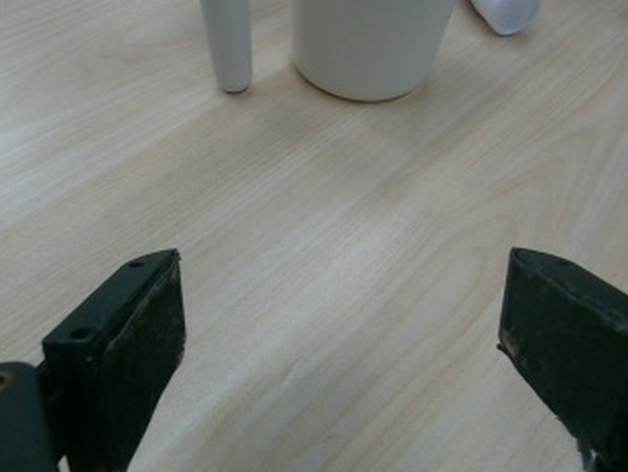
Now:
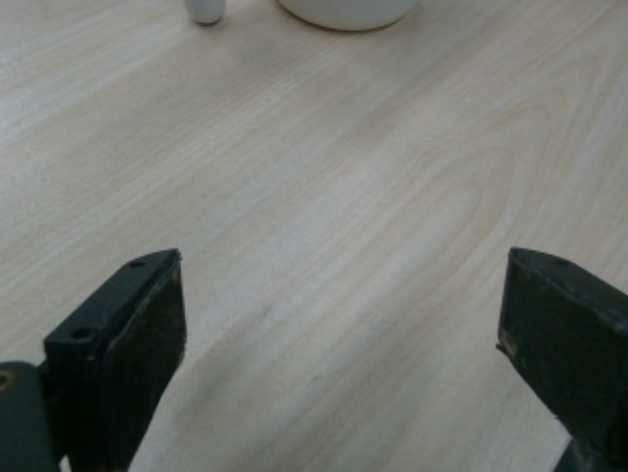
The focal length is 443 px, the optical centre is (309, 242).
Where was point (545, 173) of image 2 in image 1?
[546, 242]
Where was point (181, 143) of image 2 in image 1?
[210, 206]
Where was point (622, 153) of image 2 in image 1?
[618, 223]
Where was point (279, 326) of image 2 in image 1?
[299, 385]
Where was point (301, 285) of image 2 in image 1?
[320, 346]
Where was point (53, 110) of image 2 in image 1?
[94, 172]
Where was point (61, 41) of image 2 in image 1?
[102, 106]
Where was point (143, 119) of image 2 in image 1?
[175, 182]
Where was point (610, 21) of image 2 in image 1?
[606, 94]
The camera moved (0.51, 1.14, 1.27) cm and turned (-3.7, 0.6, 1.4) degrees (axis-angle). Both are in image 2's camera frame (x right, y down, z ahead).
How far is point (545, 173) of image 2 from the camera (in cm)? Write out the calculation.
Same point in image 1: (546, 242)
Lens distortion: small
With the camera's turn undone = (546, 242) rotated by (3.7, -0.6, -1.4) degrees = (540, 208)
Shift in y = 208 - 173 = 35 px
Pixels from centre = 208 - 242 = -34 px
Depth = (focal length × move down - pixels from centre × move ahead) / shift = (443 × 1.14 - (-34) × 1.27) / 35 = (505.02 - (-43.18)) / 35 = 548.2 / 35 = 15.7 cm
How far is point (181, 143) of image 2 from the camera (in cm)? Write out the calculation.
Same point in image 1: (210, 206)
Lens distortion: small
With the camera's turn undone = (210, 206) rotated by (3.7, -0.6, -1.4) degrees = (203, 179)
Shift in y = 179 - 143 = 36 px
Pixels from centre = 179 - 242 = -63 px
Depth = (focal length × move down - pixels from centre × move ahead) / shift = (443 × 1.14 - (-63) × 1.27) / 36 = (505.02 - (-80.01)) / 36 = 585.03 / 36 = 16.3 cm
